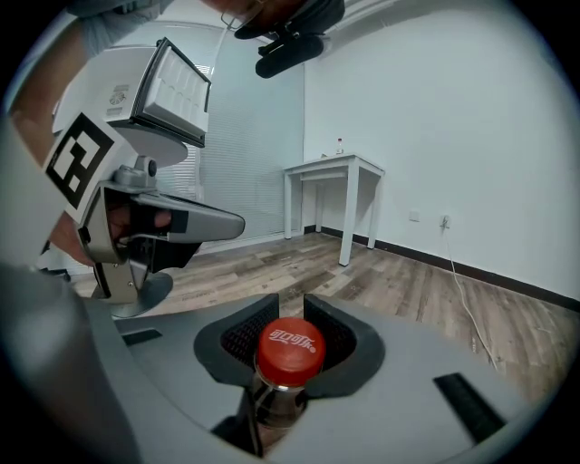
measured distance the white table located at (332,167) to the point at (257,137) = 767 millimetres
depth order the white table located at (332,167) vs the point at (357,206) - farther = the point at (357,206)
closest between the point at (315,235) and the point at (396,132) = the point at (396,132)
viewer distance to the point at (301,211) = 1625 millimetres
